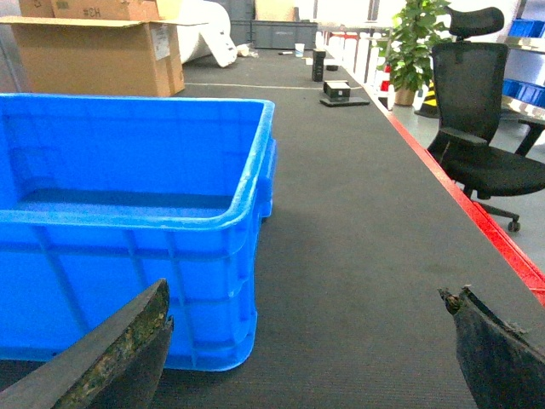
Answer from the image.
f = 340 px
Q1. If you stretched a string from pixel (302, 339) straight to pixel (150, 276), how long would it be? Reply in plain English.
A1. Just about 17.1 cm.

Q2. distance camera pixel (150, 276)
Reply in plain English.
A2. Roughly 24.6 cm.

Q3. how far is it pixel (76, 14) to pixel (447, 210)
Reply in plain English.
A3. The distance is about 117.2 cm.

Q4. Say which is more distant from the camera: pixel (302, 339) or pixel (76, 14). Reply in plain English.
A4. Probably pixel (76, 14).

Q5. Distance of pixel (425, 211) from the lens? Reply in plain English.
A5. Somewhere near 57.6 cm.

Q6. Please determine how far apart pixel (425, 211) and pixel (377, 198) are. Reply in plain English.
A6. ~8.3 cm

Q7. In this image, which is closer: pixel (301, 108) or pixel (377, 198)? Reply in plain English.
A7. That's pixel (377, 198).

